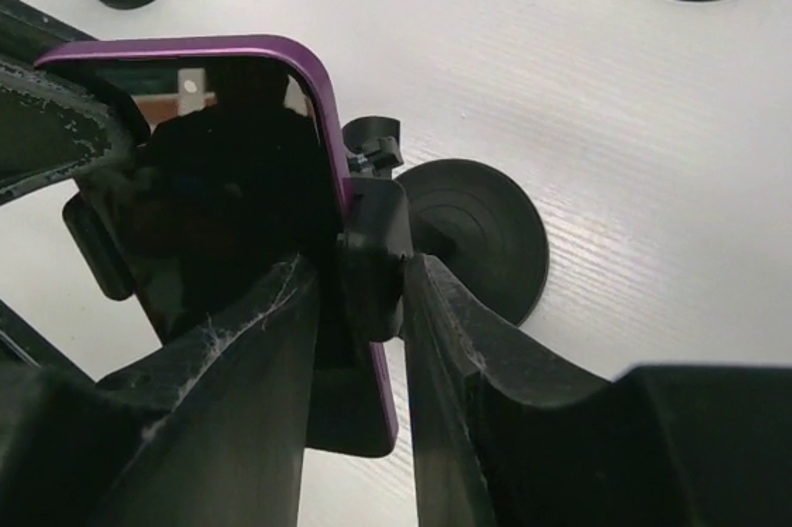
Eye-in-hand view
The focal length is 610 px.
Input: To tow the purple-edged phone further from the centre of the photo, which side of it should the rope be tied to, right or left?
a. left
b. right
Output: a.
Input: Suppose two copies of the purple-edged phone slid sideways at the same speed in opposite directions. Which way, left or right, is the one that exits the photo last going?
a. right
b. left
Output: a.
